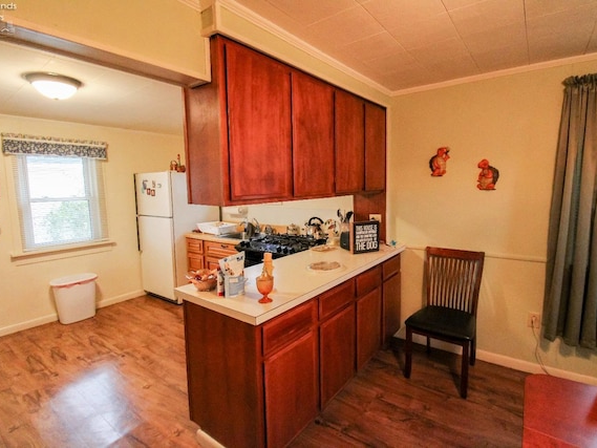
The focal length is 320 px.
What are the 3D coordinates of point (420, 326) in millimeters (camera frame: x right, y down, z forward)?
(916, 771, 2372)

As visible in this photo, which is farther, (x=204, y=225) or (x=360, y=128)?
(x=204, y=225)

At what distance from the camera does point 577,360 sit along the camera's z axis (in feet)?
7.58

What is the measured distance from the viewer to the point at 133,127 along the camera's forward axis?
14.0ft

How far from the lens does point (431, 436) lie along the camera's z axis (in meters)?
1.91

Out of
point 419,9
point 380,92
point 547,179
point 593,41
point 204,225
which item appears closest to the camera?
point 419,9

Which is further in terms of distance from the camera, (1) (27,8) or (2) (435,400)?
(2) (435,400)

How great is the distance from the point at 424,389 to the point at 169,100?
3.22 m

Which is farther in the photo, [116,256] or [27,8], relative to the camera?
[116,256]

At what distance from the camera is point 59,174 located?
3927 mm

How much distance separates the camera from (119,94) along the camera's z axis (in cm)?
281

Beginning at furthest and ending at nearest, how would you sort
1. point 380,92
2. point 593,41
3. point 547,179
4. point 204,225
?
1. point 204,225
2. point 380,92
3. point 547,179
4. point 593,41

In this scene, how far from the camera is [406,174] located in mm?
2995

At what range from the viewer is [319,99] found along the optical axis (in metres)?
2.15

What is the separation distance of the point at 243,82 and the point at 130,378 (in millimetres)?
2445

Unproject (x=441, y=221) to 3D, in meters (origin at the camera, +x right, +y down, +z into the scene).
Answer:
(1.29, -0.02, 2.83)

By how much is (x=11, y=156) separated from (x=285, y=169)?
338 centimetres

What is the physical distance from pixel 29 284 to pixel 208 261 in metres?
1.92

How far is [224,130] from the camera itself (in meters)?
1.58

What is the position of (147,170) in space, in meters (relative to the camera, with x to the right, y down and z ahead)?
(-2.13, -0.76, 4.63)

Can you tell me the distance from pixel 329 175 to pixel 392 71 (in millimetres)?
958

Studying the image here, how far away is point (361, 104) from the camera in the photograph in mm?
2609

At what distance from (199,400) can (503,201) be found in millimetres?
2601
